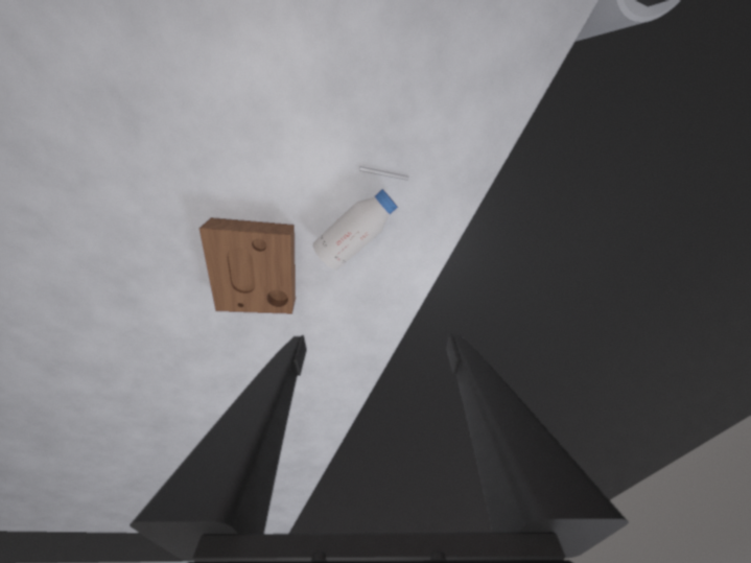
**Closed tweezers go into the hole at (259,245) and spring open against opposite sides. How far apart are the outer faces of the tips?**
1.8 centimetres

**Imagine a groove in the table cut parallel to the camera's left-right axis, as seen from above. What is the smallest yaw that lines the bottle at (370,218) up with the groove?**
41 degrees

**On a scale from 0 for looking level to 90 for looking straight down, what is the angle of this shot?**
58 degrees

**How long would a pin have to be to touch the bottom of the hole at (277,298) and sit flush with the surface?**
1.6 centimetres

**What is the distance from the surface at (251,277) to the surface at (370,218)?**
17.8 centimetres

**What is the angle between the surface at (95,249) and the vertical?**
90 degrees

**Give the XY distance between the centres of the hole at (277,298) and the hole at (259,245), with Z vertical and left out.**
8.2 centimetres

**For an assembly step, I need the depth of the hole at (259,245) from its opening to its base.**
0.7 centimetres

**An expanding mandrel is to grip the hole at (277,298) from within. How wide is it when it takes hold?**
2.9 centimetres

